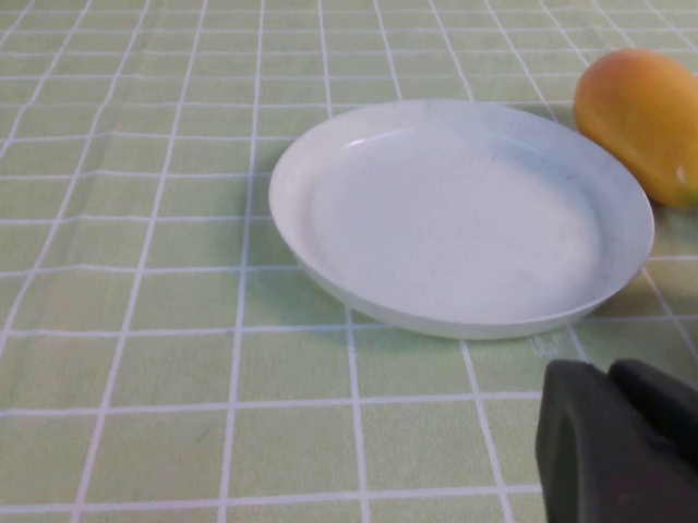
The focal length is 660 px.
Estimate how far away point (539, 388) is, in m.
0.267
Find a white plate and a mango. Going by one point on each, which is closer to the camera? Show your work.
White plate: pixel (360, 278), depth ≈ 30.8 cm
Mango: pixel (644, 121), depth ≈ 34.6 cm
Depths: 30.8 < 34.6
Closer to the camera: white plate
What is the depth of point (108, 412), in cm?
25.3
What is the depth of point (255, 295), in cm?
30.2
